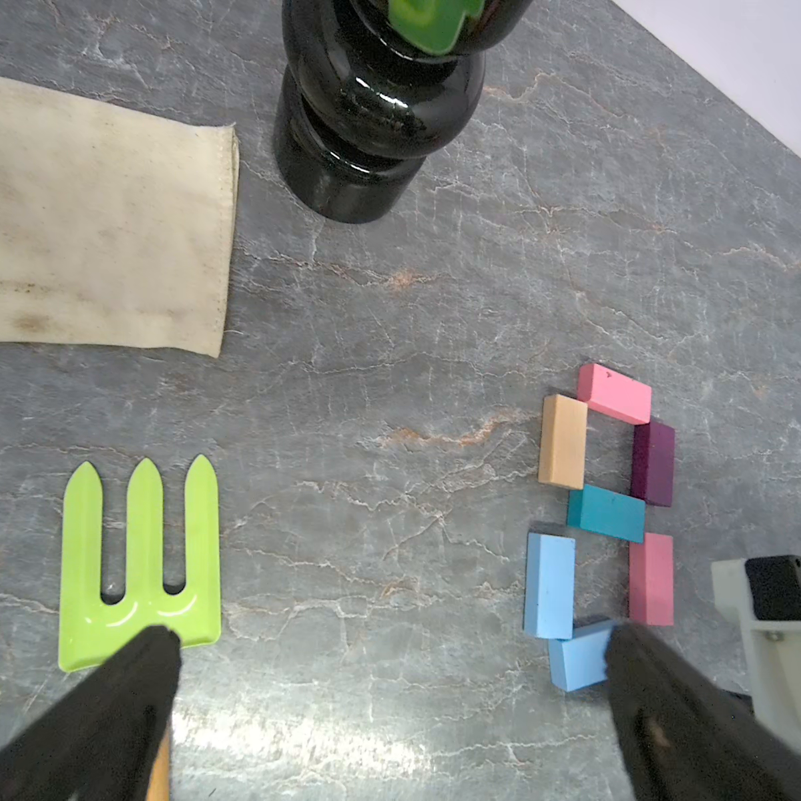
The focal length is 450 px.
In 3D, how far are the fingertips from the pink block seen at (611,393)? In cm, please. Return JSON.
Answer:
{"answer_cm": 30.7}
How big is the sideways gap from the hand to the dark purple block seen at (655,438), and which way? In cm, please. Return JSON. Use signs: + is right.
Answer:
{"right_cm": 21.6}
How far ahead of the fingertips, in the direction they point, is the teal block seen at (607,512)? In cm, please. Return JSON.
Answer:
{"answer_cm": 19.1}
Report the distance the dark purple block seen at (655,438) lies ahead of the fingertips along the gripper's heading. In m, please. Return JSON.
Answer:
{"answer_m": 0.239}
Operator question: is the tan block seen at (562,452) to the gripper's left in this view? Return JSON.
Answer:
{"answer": false}
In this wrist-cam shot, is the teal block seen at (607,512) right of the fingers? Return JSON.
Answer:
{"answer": true}
